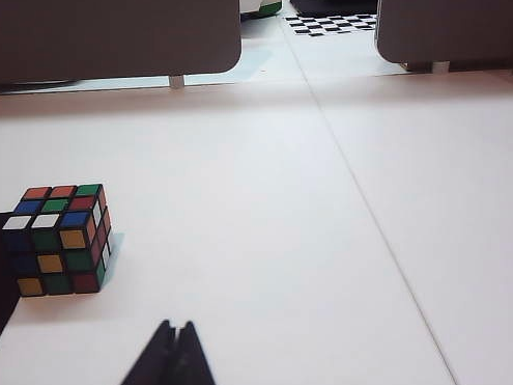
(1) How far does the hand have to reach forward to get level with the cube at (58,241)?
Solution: 6.9 in or so.
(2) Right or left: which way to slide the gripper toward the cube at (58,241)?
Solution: Should be left.
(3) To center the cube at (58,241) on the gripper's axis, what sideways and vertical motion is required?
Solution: Move the gripper 4.1 in to the left and 5.1 in down.
